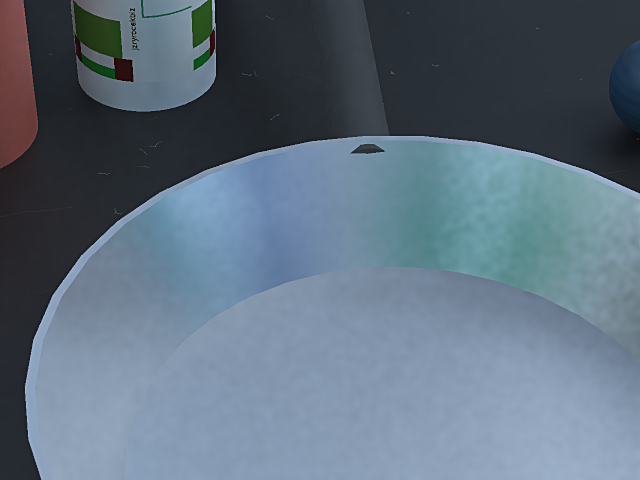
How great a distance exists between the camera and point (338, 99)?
0.552 metres

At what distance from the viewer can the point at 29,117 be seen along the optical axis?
595mm

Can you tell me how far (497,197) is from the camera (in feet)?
1.748

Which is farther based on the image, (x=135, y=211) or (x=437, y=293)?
(x=437, y=293)

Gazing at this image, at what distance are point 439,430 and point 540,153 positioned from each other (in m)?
0.171

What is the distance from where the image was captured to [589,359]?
506mm

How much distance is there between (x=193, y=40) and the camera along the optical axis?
61.2 cm

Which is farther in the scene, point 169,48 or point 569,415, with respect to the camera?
point 169,48

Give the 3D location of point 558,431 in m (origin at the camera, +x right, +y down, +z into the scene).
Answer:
(0.079, 0.063, 0.479)

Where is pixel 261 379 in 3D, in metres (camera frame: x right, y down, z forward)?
(-0.020, 0.048, 0.494)

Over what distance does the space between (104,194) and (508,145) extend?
17.0 centimetres

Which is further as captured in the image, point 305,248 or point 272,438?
point 305,248

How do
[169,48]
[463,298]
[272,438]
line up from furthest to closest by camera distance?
[169,48], [463,298], [272,438]

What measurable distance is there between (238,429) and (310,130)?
0.585ft

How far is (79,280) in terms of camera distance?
0.472 m

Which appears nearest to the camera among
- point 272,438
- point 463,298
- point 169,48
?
point 272,438

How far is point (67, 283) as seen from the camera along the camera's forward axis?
1.535 ft

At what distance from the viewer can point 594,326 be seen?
0.519m

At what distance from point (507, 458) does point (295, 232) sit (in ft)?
0.391

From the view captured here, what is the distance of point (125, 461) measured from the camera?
1.522 feet

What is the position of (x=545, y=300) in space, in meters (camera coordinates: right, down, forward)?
(0.083, 0.022, 0.529)

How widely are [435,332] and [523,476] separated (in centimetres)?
7.1

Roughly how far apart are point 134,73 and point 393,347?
18.2 cm
